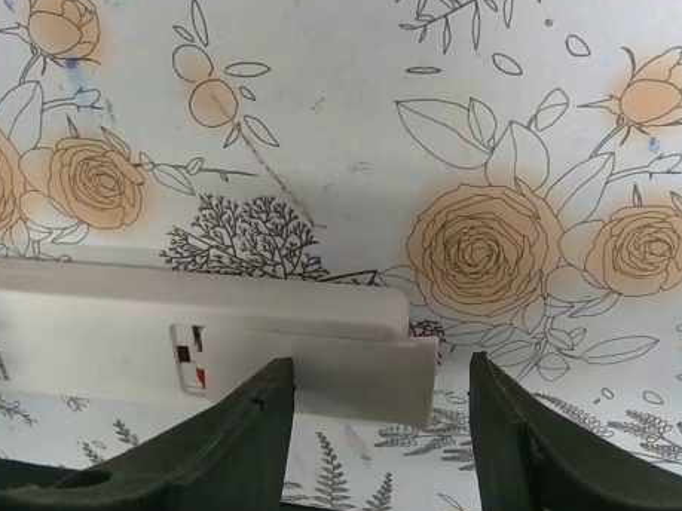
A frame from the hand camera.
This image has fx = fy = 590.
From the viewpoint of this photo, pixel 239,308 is 15.1 cm away.
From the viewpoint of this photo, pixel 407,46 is 13.5 cm away.
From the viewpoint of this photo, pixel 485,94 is 13.6 cm away.
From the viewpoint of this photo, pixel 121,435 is 20.8 cm away.
